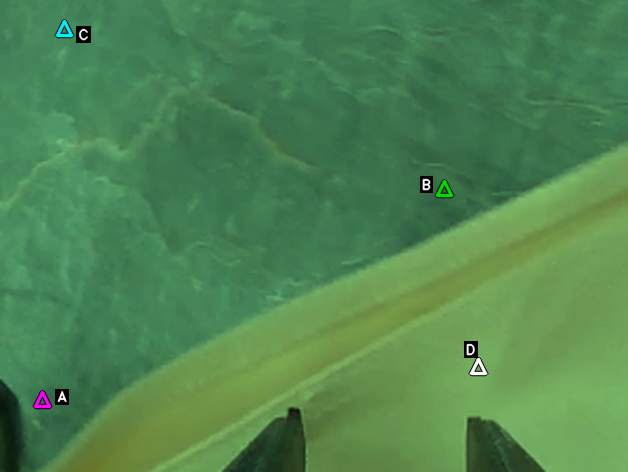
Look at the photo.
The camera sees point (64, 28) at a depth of 35.9 cm.
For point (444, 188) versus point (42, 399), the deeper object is point (42, 399).
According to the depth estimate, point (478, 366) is 19.5 cm from the camera.
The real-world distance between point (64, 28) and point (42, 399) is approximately 15.5 cm.
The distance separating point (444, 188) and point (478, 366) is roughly 4.8 cm.
